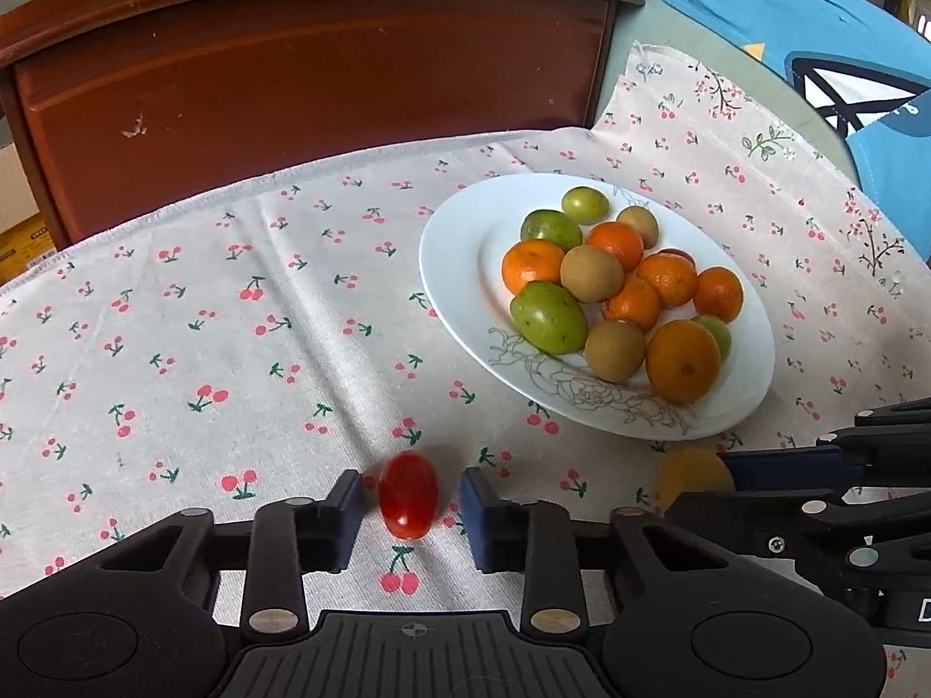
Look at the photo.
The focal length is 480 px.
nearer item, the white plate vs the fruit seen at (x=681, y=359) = fruit
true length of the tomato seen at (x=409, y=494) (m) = 0.03
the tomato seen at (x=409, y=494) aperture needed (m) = 0.02
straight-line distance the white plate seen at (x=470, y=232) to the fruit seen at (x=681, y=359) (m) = 0.14
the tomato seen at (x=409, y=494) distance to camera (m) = 0.15
